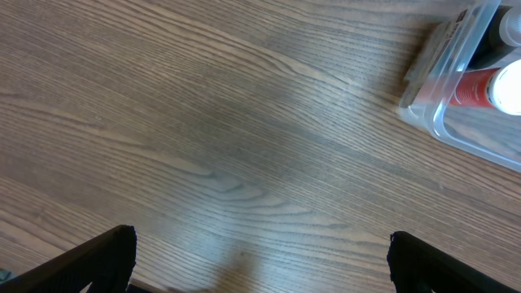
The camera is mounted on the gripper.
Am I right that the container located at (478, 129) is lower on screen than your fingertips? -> No
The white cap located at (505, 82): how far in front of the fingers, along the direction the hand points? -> 0.093 m
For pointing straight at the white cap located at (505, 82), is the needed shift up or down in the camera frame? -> Up
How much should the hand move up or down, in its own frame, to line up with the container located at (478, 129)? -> 0.041 m down
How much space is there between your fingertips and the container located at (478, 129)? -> 0.326 m
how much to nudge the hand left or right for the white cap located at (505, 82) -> 0.152 m right
